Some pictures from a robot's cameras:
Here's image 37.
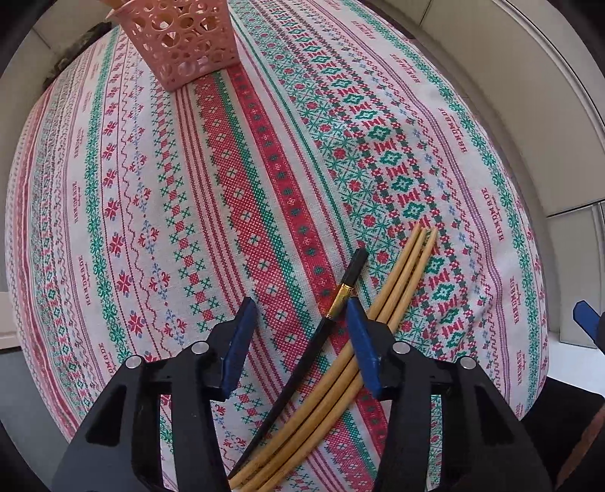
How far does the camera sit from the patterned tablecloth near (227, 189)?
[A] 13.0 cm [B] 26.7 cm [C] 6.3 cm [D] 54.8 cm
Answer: A
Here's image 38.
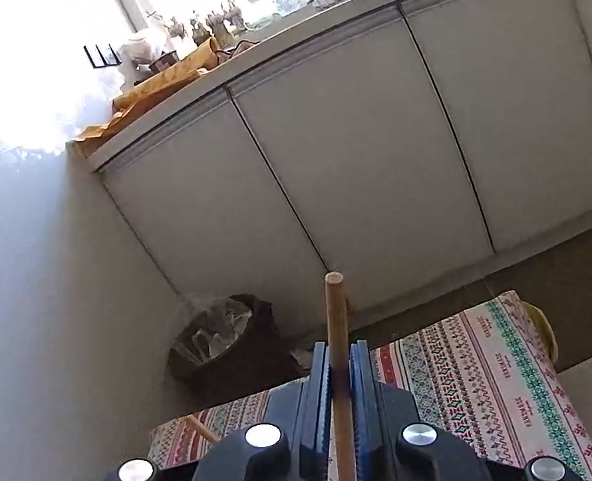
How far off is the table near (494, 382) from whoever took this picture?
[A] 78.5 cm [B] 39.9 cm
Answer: B
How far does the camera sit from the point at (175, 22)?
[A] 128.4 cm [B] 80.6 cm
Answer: A
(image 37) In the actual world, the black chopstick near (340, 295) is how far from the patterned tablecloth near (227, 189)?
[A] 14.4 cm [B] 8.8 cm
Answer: B
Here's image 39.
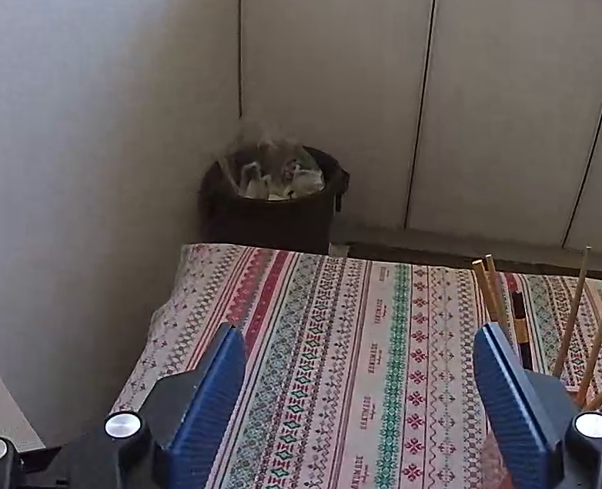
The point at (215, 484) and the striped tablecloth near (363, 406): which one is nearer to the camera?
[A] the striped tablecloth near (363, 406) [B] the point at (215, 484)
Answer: B
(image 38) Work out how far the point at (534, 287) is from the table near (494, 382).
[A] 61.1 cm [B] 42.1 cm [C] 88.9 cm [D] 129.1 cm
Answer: A
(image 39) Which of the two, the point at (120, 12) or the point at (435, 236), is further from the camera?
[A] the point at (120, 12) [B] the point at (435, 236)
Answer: B
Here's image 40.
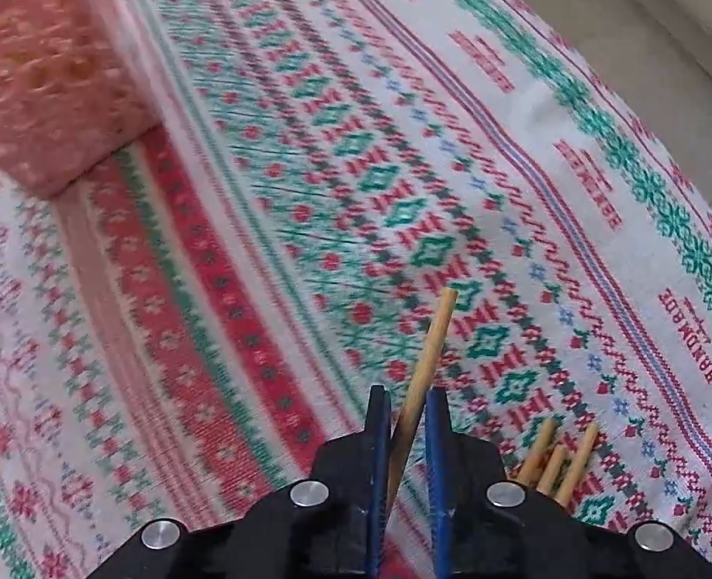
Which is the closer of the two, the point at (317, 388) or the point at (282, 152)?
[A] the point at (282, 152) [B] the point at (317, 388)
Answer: B
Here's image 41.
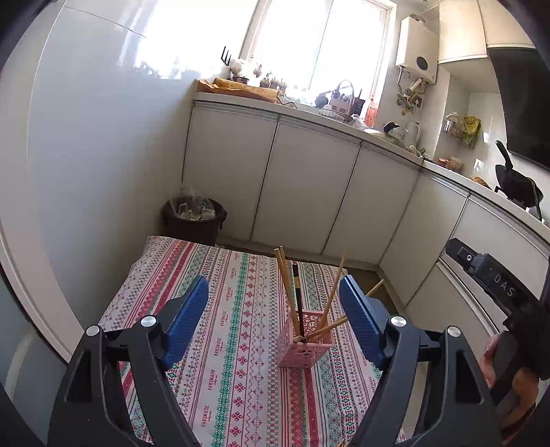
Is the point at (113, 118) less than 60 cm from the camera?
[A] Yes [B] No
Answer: A
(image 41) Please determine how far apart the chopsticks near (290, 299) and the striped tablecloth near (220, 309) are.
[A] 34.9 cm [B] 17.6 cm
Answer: B
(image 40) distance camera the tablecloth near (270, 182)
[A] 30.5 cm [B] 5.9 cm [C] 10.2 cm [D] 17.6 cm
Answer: D
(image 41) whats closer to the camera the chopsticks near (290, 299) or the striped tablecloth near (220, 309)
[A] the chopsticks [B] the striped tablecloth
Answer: A
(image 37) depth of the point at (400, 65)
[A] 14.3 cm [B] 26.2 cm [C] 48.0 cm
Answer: A
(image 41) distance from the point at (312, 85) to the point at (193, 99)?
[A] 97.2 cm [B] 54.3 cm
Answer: A
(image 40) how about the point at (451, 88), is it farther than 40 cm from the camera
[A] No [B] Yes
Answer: A
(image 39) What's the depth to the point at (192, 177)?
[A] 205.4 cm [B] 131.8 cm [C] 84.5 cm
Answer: C
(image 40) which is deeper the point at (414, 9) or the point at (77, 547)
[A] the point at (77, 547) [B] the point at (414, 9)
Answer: B
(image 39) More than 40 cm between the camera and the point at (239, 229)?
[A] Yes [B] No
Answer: A
